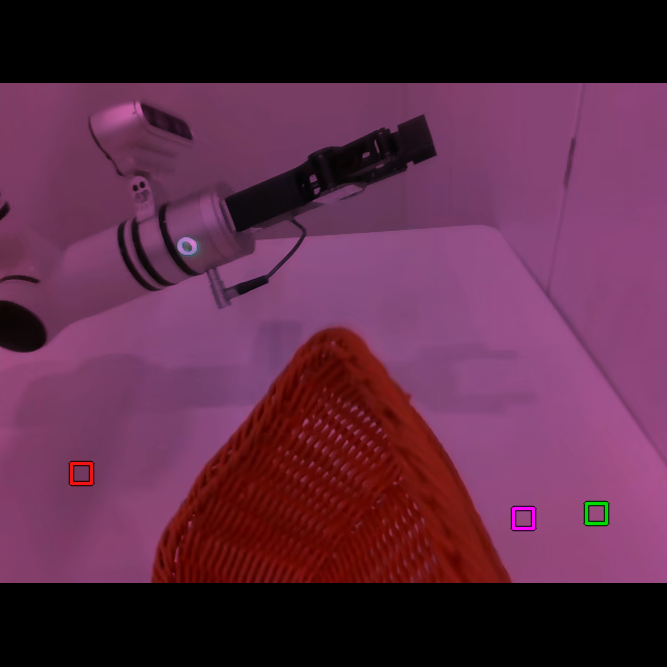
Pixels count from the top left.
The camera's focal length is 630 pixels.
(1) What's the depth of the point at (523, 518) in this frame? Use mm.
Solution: around 459 millimeters
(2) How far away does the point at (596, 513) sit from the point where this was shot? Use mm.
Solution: around 460 millimeters
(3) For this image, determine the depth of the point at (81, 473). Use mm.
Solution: around 522 millimeters
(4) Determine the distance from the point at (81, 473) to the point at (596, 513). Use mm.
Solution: around 402 millimeters
